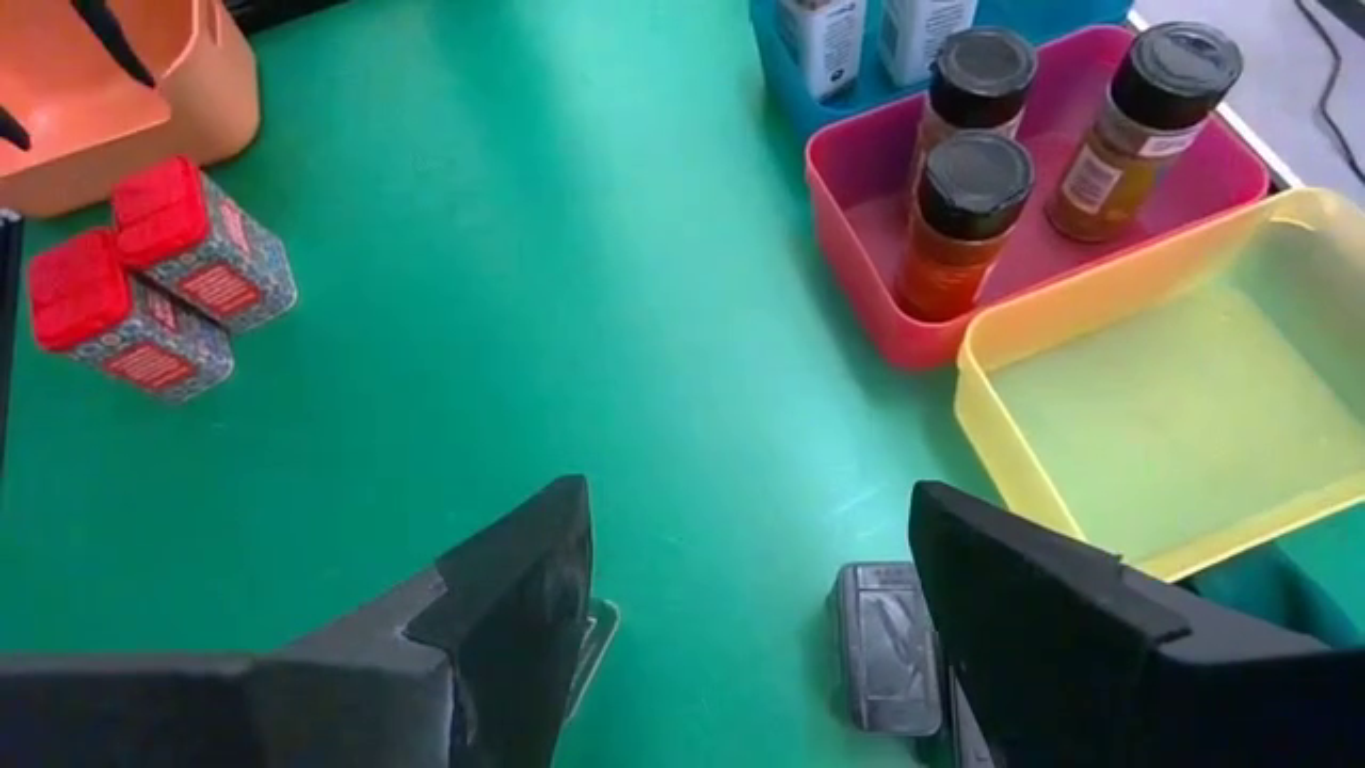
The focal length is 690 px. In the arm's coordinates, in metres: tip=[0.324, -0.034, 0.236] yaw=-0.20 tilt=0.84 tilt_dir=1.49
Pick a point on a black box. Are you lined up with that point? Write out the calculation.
Black box: pixel (879, 638)
Spot straight below the gripper: (782, 664)
Error right in the image ≈ 0.035 m
Error up in the image ≈ 0.000 m
Image right, in the arm's axes = (cos(yaw), sin(yaw)) = (cos(-0.20), sin(-0.20)) = (0.980, -0.199)
Image up, in the arm's axes = (-sin(yaw), cos(yaw)) = (0.199, 0.980)
Move = error right * image right + error up * image up = 0.035 * (0.980, -0.199) + 0.000 * (0.199, 0.980) = (0.034, -0.007) m
Target = tip + move = (0.324, -0.034) + (0.034, -0.007) = (0.358, -0.041) m
Distance to move = sqrt(0.034^2 + (-0.007)^2) = 0.035 m
Lined up (within 0.02 m)? 0.035 >= 0.02, so no
